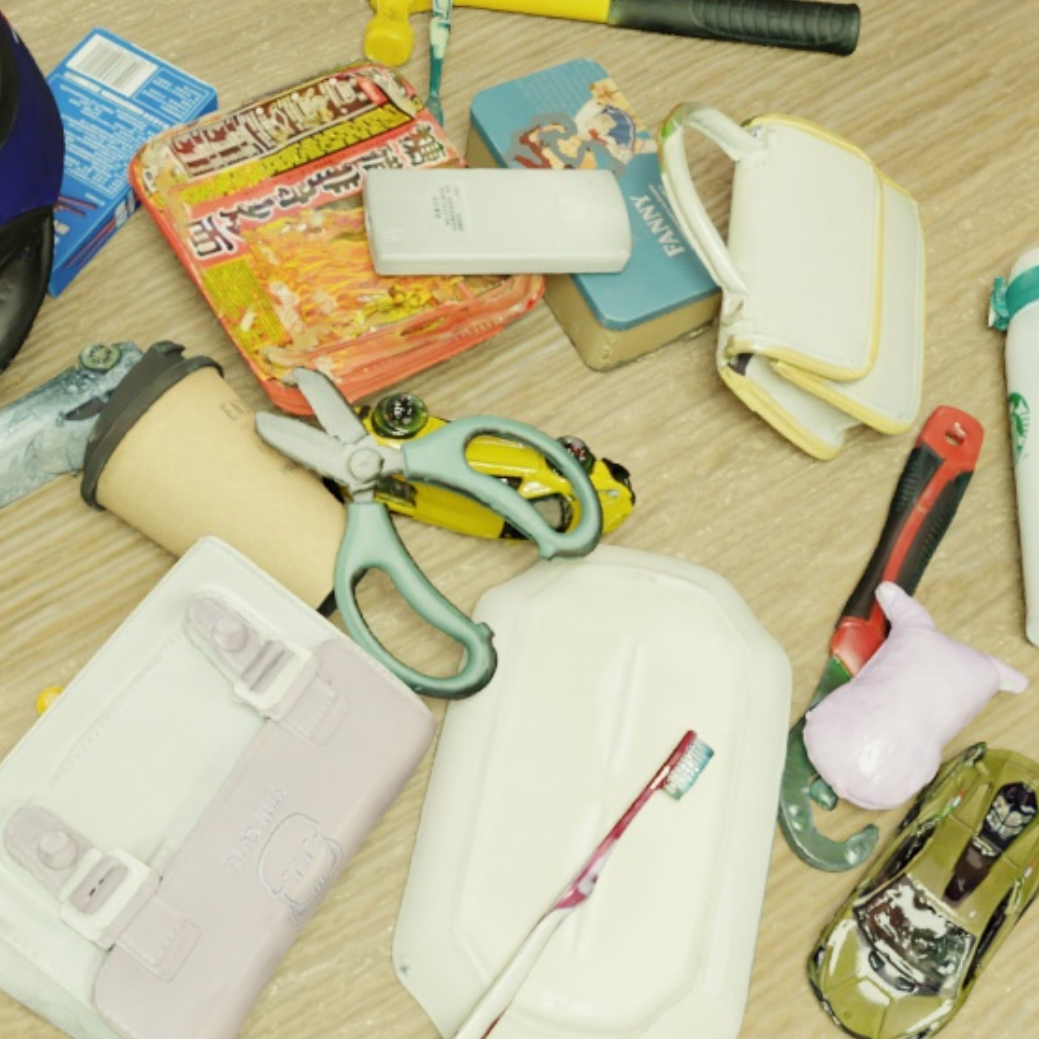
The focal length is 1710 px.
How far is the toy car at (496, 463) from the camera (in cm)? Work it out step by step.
Edges: (362, 426), (634, 499)
Real size parallel to the image plane ~ 13.9 cm
Apparent size = sqrt((634 - 362)**2 + (499 - 426)**2) = 282 px
Distance from the camera = focal length * real size / apparent size = 1710 * 13.9 / 282 = 84.3 cm
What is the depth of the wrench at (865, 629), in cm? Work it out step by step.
Edges: (936, 408), (815, 870)
Real size parallel to the image plane ~ 23.9 cm
Apparent size = sqrt((936 - 815)**2 + (870 - 408)**2) = 478 px
Distance from the camera = focal length * real size / apparent size = 1710 * 23.9 / 478 = 85.5 cm
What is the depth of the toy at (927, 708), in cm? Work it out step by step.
Edges: (957, 640), (842, 800)
Real size parallel to the image plane ~ 9.3 cm
Apparent size = sqrt((957 - 842)**2 + (800 - 640)**2) = 197 px
Distance from the camera = focal length * real size / apparent size = 1710 * 9.3 / 197 = 80.7 cm
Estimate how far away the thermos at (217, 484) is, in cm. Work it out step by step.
Edges: (96, 413), (336, 560)
Real size parallel to the image plane ~ 13.5 cm
Apparent size = sqrt((336 - 96)**2 + (560 - 413)**2) = 281 px
Distance from the camera = focal length * real size / apparent size = 1710 * 13.5 / 281 = 82.2 cm
